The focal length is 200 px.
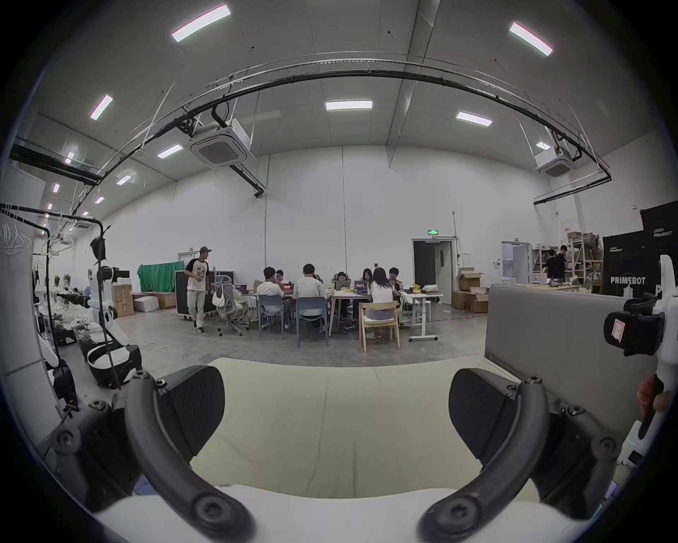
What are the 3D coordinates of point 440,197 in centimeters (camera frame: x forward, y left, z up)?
(590.2, -338.8, 253.6)

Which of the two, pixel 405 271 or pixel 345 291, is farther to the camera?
pixel 405 271

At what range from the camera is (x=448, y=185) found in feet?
19.29

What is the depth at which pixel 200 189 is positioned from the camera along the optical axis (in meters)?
6.29

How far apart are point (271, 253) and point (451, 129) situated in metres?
7.06

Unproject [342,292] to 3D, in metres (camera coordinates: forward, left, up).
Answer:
(3.902, -0.062, -0.395)

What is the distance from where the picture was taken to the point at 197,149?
8.014 feet

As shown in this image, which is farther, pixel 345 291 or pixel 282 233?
pixel 282 233

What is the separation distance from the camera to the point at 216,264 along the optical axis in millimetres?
6258

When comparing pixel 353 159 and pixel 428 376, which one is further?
pixel 353 159

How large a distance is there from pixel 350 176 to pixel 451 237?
3874mm

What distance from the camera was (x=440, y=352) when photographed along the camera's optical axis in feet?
7.96

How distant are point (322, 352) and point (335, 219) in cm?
433.6

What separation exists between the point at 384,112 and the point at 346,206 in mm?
3129

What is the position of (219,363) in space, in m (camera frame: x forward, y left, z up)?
(1.212, 0.879, -0.665)

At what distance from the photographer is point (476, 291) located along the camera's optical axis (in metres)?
4.65

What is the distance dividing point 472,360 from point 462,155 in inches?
309.28

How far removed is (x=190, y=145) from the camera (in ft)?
7.54

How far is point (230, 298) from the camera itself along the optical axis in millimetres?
3375

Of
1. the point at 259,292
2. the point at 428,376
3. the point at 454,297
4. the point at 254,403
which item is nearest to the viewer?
the point at 254,403

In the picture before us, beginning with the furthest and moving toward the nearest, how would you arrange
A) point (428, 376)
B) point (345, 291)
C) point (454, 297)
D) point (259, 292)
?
point (454, 297) → point (345, 291) → point (259, 292) → point (428, 376)

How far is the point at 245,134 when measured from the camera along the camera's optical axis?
2.80m

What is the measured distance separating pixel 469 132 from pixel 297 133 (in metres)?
5.57
